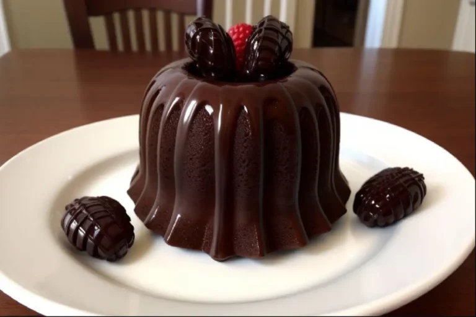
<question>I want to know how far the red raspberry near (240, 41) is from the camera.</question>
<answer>About 40.2 centimeters</answer>
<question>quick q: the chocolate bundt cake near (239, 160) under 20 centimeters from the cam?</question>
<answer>No</answer>
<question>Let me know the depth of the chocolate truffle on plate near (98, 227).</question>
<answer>About 36.4 centimeters</answer>
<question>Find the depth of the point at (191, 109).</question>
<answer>About 37.3 centimeters</answer>
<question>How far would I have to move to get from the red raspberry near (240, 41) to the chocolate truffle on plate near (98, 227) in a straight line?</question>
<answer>About 12.4 centimeters</answer>
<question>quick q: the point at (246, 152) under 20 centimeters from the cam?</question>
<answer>No</answer>
